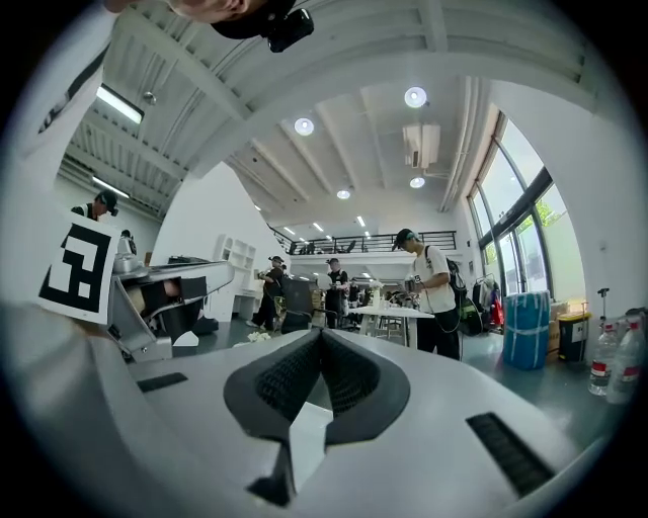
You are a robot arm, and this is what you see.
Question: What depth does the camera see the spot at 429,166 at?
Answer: 415 centimeters

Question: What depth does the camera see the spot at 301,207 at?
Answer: 796 centimeters

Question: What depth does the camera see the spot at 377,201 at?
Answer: 634 centimeters

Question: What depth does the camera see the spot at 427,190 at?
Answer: 527 centimeters

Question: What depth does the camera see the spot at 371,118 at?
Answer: 344 centimeters

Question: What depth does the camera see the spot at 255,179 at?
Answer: 617 centimeters

